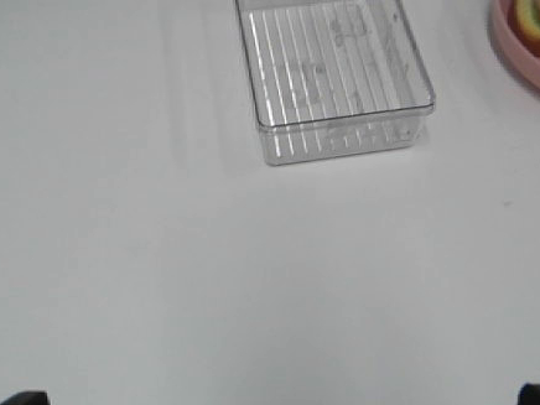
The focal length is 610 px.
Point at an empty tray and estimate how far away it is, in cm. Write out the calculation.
Location: (335, 74)
Edges: (252, 84), (421, 60)
Size in the image = sqrt((421 - 252)^2 + (84 - 60)^2) = 171 px
Real size: about 14.1 cm
Depth = focal length * real size / size in the image = 610 * 14.1 / 171 = 50.3 cm
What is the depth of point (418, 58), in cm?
46.5
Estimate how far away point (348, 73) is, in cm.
52.4
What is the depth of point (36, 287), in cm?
42.9
